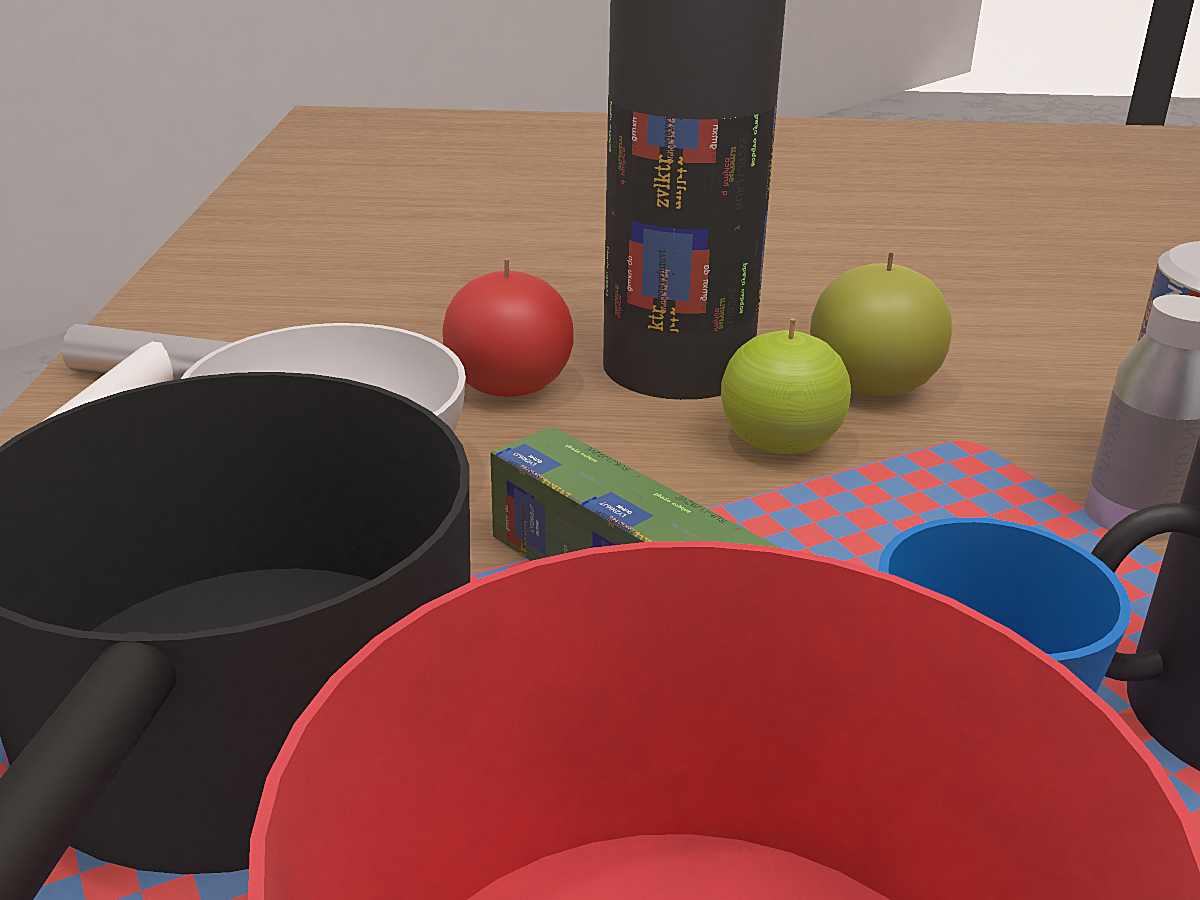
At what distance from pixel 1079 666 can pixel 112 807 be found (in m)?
0.291

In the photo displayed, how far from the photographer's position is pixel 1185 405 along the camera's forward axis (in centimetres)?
53.2

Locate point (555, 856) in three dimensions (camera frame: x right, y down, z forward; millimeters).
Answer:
(-14, 130, 393)

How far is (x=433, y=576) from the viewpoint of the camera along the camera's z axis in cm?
39.0

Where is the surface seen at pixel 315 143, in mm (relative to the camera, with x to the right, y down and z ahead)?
(-256, -276, 1108)

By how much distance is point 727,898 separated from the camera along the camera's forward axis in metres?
0.380

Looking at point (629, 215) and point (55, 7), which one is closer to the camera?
point (629, 215)

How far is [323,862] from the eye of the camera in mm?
301

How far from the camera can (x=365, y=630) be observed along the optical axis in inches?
14.56

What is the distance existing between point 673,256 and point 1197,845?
43.5 centimetres

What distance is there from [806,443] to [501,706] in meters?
0.295

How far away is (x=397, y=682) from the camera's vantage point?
320mm

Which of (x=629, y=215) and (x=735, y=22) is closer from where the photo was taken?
(x=735, y=22)

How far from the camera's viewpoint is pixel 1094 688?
0.366 meters

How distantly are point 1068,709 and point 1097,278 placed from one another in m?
0.622

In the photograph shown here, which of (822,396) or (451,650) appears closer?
(451,650)

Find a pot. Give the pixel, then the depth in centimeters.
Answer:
(194, 554), 51.3 centimeters

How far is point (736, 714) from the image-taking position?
0.377 meters
